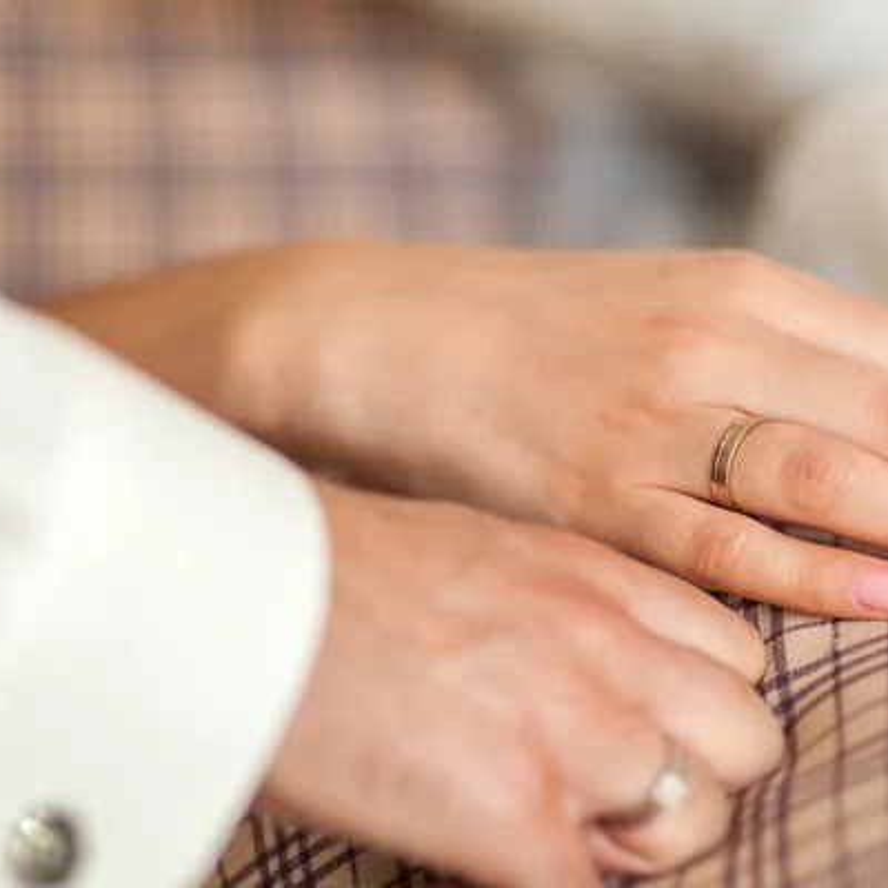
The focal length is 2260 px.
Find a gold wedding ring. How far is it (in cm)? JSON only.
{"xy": [729, 458], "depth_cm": 45.5}
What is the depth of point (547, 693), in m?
0.40
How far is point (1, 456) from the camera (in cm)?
35.7
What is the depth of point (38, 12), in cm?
62.1
